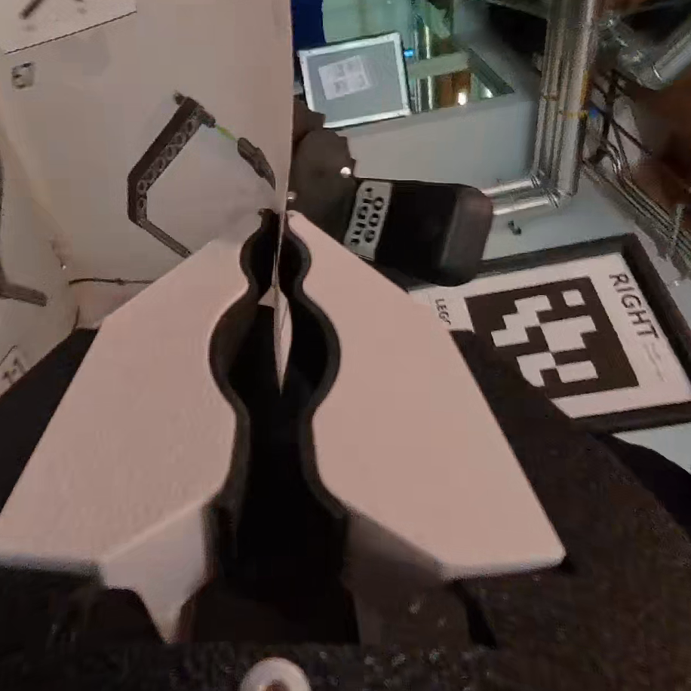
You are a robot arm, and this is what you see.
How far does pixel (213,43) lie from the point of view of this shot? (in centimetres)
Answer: Roughly 12.9 centimetres.
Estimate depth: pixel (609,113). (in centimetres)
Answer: Roughly 398.4 centimetres.
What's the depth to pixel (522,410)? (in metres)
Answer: Roughly 0.088 metres.
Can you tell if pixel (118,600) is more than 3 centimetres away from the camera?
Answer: Yes.
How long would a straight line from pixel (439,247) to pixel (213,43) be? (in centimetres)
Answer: Roughly 15.8 centimetres.
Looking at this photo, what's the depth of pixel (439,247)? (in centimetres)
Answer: Roughly 26.9 centimetres.
